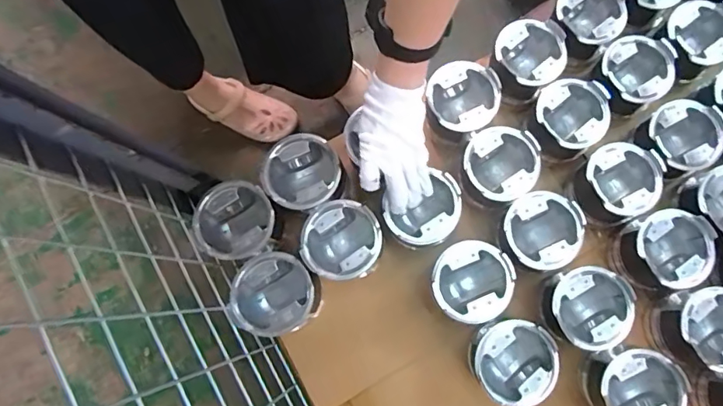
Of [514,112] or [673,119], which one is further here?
[514,112]

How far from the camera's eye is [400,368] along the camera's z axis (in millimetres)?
678

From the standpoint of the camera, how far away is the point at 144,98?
3.908 feet

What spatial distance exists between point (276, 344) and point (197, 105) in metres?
0.607

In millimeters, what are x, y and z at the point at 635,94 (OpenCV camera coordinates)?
(378, -150, 618)

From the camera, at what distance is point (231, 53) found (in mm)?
1187

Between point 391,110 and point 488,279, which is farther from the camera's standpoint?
point 488,279

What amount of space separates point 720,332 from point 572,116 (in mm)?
344

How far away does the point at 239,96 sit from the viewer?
1.042 m

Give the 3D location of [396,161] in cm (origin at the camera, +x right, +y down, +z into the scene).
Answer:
(4.3, -4.8, 56.4)

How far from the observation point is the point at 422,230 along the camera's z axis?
2.007 feet

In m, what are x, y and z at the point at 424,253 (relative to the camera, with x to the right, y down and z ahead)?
(0.092, 0.071, 0.682)

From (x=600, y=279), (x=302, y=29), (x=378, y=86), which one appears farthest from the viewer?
(x=302, y=29)

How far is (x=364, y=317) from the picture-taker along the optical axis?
0.696 m

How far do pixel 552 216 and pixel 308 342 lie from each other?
14.82 inches

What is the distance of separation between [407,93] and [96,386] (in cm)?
88.6

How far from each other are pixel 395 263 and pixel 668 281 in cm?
35.7

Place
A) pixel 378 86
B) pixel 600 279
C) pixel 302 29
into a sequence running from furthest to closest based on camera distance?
pixel 302 29 > pixel 600 279 > pixel 378 86

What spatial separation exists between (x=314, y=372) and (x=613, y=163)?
0.496 meters

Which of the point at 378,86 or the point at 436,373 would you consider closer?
the point at 378,86

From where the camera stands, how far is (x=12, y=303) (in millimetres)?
1108

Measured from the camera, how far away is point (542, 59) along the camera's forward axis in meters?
0.679

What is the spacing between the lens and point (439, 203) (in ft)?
2.121
